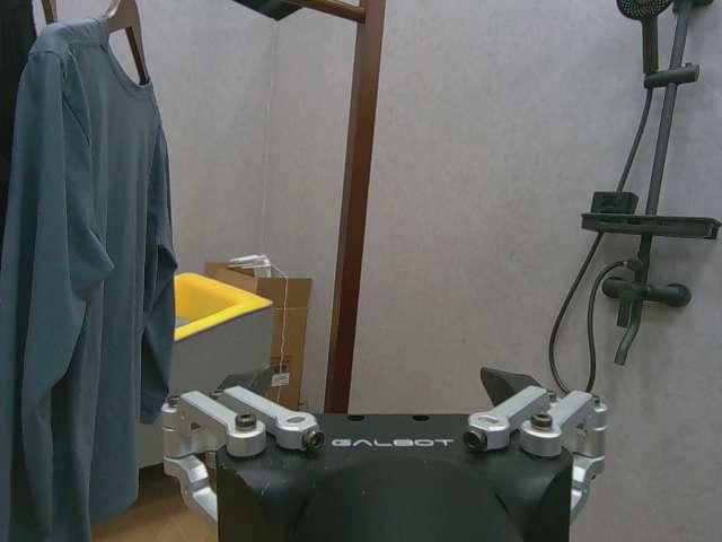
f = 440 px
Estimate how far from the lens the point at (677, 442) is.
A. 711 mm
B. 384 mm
A. 711 mm
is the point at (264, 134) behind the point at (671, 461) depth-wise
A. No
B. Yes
B. Yes
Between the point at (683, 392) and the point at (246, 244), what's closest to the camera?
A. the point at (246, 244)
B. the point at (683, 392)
B. the point at (683, 392)
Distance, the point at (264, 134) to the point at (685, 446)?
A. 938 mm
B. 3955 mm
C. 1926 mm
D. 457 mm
C. 1926 mm
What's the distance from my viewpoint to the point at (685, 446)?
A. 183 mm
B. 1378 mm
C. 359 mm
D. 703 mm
D. 703 mm
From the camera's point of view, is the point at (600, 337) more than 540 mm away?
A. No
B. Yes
B. Yes
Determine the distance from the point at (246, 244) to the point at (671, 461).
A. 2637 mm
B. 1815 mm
B. 1815 mm
